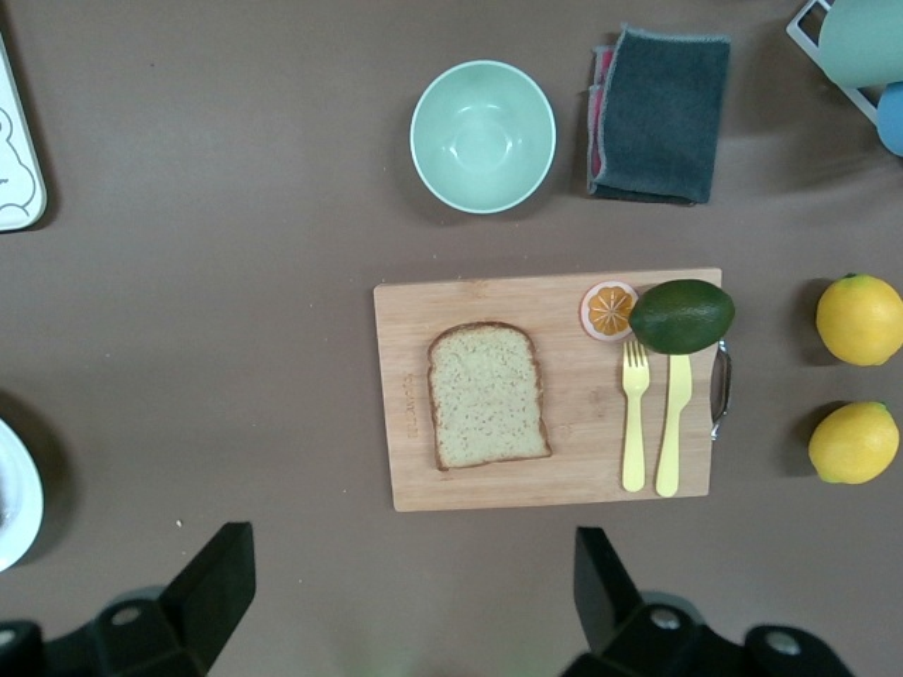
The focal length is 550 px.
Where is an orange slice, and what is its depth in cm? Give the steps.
Position in the image: (607, 306)
Opposite edges: (602, 339), (612, 280)
Apparent span = √((612 − 602)² + (339 − 280)²) = 60 px
True span ≈ 5.6 cm
Distance = focal length × true span ÷ apparent span = 550 × 5.6 ÷ 60 = 51.3 cm
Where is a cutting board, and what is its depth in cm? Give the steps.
Position in the image: (584, 405)
Opposite edges: (546, 276), (559, 504)
Apparent span = √((559 − 546)² + (504 − 276)²) = 228 px
True span ≈ 23.9 cm
Distance = focal length × true span ÷ apparent span = 550 × 23.9 ÷ 228 = 57.7 cm
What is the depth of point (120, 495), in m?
0.59
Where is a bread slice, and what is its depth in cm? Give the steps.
Position in the image: (484, 380)
Opposite edges: (476, 324), (494, 462)
Apparent span = √((494 − 476)² + (462 − 324)²) = 139 px
True span ≈ 14.4 cm
Distance = focal length × true span ÷ apparent span = 550 × 14.4 ÷ 139 = 57.0 cm
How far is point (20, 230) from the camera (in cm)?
52.4
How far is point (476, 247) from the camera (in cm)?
52.3
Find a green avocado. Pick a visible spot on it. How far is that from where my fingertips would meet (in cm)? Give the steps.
Where the fingertips would meet: at (418, 539), depth ≈ 16.4 cm
Green avocado: at (682, 316), depth ≈ 46.1 cm
Forward = object depth − fingertip depth = 46.1 − 16.4 = 29.7 cm
Right of the fingertips ≈ 20.3 cm
Down from the fingertips ≈ -8.0 cm
Straight-line distance = √(forward² + right² + down²) = √(29.7² + 20.3² + (-8.0)²) = 36.9 cm
